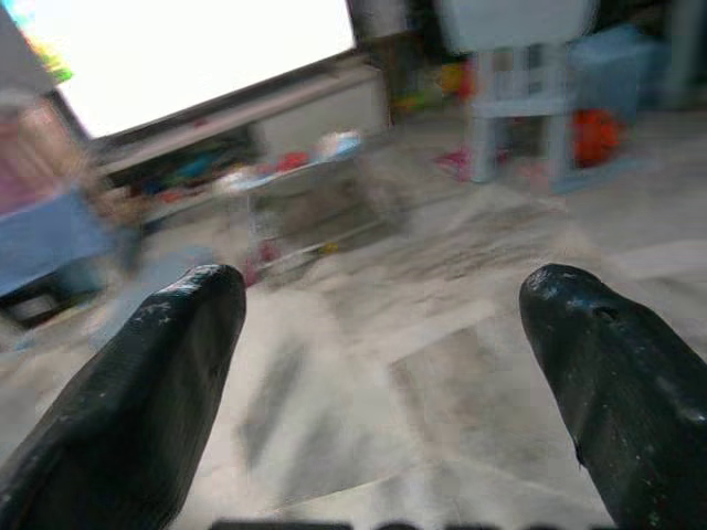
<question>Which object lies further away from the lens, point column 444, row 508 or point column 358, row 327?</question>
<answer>point column 358, row 327</answer>
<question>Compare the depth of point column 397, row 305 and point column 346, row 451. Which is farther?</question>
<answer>point column 397, row 305</answer>
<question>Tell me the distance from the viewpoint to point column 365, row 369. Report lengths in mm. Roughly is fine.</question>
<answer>1061</answer>
